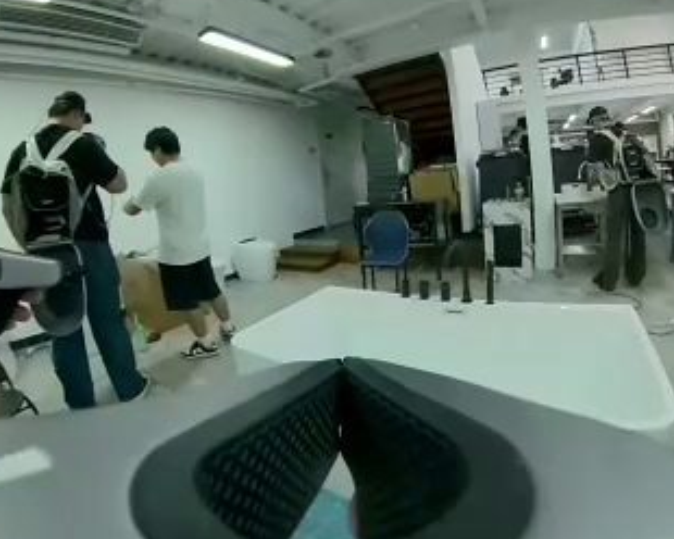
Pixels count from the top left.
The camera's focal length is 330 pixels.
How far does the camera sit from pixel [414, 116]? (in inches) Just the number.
184.0
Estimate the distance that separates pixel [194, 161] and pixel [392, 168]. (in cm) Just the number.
253.2
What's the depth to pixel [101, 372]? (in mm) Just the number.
2191
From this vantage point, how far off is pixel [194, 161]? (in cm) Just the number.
376.9
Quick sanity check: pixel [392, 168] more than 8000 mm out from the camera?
no
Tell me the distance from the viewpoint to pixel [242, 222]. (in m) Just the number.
4.460
